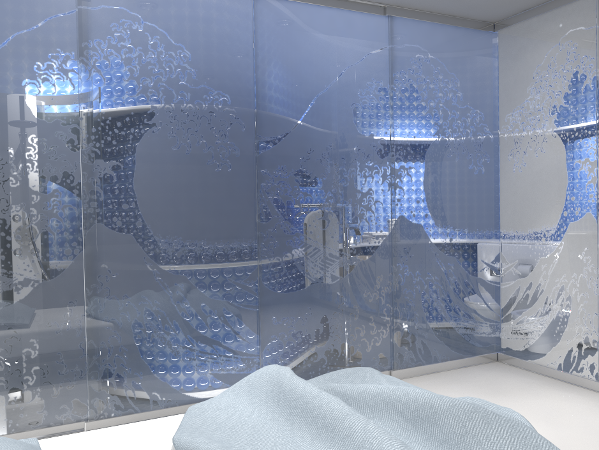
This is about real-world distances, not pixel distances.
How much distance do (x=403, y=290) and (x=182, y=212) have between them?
5.73 ft

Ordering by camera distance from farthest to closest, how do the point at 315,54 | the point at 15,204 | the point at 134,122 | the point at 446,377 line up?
1. the point at 446,377
2. the point at 315,54
3. the point at 134,122
4. the point at 15,204

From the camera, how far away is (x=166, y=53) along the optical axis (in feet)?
11.3

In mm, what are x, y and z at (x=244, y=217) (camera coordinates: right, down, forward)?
(-358, -46, 3697)

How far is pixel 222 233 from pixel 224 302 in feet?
1.46

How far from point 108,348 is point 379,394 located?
1.83 m

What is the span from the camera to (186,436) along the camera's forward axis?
2.00 meters

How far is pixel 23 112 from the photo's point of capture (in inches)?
124

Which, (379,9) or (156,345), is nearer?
(156,345)

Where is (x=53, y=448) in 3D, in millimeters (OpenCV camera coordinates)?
(-899, 818, 2081)

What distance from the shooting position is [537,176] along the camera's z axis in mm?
4223

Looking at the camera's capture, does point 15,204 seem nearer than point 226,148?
Yes

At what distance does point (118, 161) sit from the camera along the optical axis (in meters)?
3.34

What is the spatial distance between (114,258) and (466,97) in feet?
9.54

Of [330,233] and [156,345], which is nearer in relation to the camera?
[156,345]

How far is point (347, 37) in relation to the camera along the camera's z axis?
13.1 ft

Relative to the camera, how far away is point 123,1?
131 inches

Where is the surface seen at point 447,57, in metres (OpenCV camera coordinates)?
(1.14, -1.29, 4.35)

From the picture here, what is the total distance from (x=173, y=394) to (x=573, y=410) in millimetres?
2480

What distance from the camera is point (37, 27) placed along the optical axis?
3.16 m

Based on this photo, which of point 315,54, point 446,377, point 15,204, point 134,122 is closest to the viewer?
point 15,204

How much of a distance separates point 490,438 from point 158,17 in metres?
2.92

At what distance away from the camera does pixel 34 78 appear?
3.16 meters
